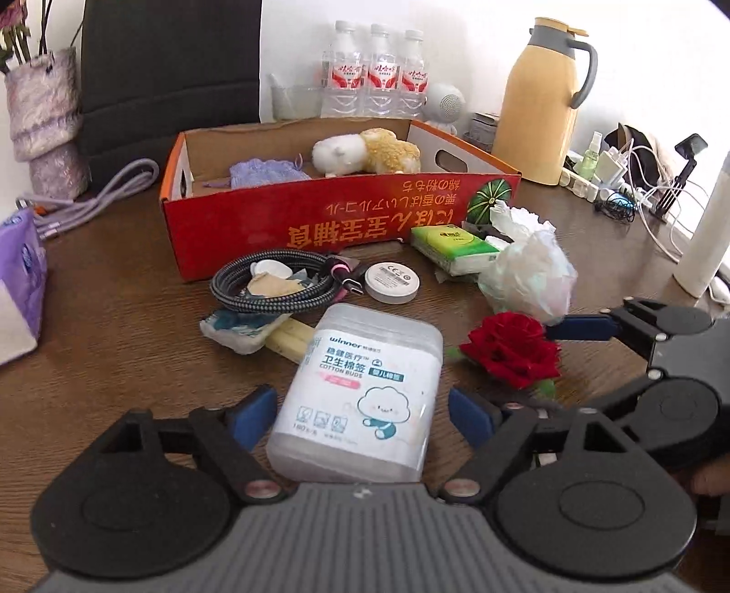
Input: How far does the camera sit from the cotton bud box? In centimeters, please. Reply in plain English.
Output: It's roughly 14 centimetres from the lens.
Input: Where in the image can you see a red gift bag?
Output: I don't see the red gift bag anywhere in the frame.
